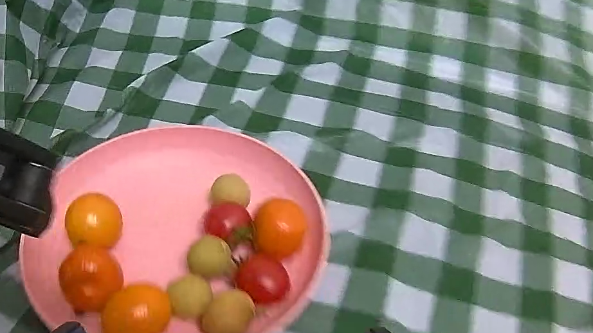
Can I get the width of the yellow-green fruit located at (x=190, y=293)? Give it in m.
0.024 metres
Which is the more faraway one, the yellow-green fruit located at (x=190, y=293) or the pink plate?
the pink plate
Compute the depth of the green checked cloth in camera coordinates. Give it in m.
0.429 metres
